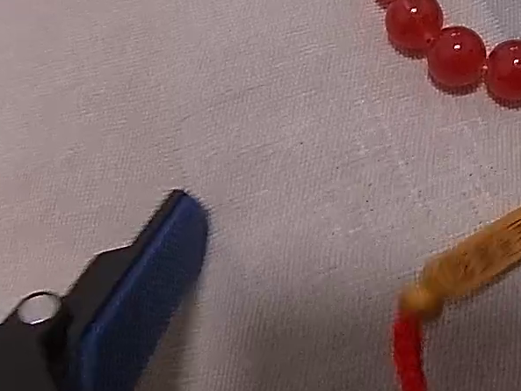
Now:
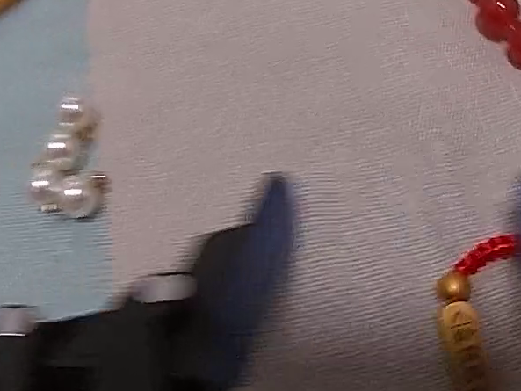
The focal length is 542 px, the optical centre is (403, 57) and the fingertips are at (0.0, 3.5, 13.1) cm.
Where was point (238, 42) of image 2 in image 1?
[111, 82]
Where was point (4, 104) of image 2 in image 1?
out of view
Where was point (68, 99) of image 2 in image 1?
out of view
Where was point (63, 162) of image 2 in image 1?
out of view
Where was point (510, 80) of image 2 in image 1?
[432, 108]
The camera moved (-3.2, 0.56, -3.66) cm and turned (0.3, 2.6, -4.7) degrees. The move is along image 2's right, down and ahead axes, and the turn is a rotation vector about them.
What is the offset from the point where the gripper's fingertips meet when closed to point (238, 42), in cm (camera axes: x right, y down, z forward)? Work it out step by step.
In image 1: (111, 82)
Lens distortion: too large to triangulate
Depth: about 15.8 cm
Right of the camera: about -5.0 cm
Down from the camera: about -0.4 cm
Offset = (right, down, depth) - fingertips = (-5.0, -0.4, 15.8) - (0.0, 3.5, 13.1) = (-5.0, -3.9, 2.7) cm
Would closing now pinch that exact spot? no
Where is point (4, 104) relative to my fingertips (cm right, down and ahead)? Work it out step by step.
In image 1: out of view, so can't triangulate
Depth: about 14.0 cm
Right of the camera: about -12.9 cm
Down from the camera: about 1.5 cm
Offset = (right, down, depth) - fingertips = (-12.9, 1.5, 14.0) - (0.0, 3.5, 13.1) = (-12.9, -2.0, 0.9) cm
Would closing now pinch that exact spot? no
